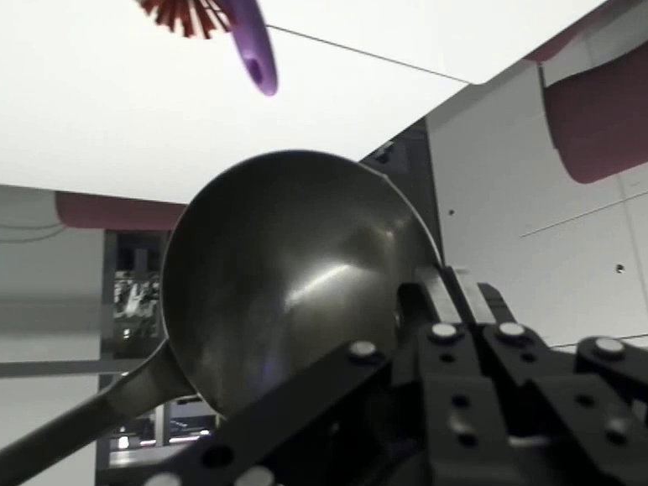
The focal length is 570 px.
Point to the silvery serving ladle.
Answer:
(277,268)

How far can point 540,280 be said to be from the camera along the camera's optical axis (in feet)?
6.051

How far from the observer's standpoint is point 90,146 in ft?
3.587

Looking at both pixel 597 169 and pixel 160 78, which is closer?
pixel 160 78

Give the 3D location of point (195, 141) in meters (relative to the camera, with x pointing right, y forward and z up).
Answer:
(-0.244, 1.100, 0.195)

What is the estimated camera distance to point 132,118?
100.1cm

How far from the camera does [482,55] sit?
877 millimetres

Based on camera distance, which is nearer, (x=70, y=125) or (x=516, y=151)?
(x=70, y=125)

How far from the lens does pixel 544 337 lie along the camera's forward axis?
71.46 inches

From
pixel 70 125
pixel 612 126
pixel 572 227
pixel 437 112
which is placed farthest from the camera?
pixel 437 112

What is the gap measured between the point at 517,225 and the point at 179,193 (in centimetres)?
116.0

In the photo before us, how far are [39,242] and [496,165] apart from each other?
4.886 feet

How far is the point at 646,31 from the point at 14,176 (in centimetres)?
149.9

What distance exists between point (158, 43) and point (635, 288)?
1.375 m

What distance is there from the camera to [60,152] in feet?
3.639

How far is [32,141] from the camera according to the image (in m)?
1.055

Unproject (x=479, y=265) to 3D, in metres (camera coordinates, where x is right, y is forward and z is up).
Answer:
(0.572, 2.097, -0.083)

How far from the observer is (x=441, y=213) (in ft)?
7.581
